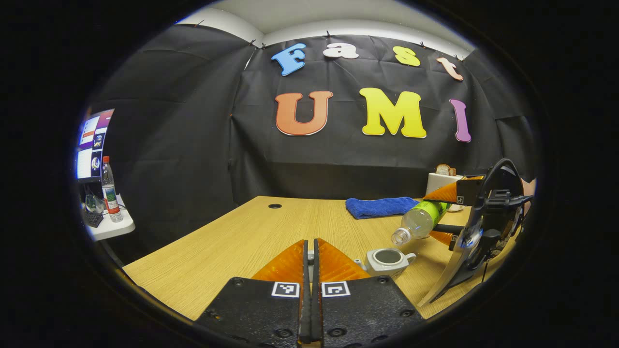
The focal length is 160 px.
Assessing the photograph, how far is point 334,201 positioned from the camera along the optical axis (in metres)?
0.68

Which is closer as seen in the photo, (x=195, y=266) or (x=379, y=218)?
(x=195, y=266)

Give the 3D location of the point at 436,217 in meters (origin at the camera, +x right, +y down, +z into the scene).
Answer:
(0.191, 0.068, 0.165)

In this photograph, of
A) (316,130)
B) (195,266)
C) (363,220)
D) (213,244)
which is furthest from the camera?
(316,130)

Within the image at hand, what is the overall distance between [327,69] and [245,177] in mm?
852

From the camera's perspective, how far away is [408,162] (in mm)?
614

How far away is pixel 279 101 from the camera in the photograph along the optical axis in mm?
749

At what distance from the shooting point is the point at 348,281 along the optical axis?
6.6 centimetres

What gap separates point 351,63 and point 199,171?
1.07 metres

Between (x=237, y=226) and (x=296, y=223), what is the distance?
0.575 feet

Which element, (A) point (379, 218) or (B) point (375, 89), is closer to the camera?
(A) point (379, 218)

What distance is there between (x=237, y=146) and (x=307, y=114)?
16.94 inches

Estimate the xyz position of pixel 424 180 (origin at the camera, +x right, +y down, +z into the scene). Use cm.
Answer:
(56.5, 1.5, 60.2)

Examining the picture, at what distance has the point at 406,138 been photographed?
610 mm

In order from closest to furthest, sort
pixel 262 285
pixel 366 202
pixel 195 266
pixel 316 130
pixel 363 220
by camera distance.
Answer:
1. pixel 262 285
2. pixel 195 266
3. pixel 363 220
4. pixel 366 202
5. pixel 316 130

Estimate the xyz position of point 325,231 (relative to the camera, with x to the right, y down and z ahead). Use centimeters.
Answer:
(4.3, 16.3, 38.7)

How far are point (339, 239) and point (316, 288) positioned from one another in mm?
295

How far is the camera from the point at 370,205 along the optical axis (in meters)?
0.54

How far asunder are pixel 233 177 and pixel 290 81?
0.71 meters

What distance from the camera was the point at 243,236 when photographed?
0.33 meters

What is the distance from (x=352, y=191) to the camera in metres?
0.69

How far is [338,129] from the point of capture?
2.259 feet

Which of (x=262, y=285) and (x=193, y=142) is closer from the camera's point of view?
(x=262, y=285)
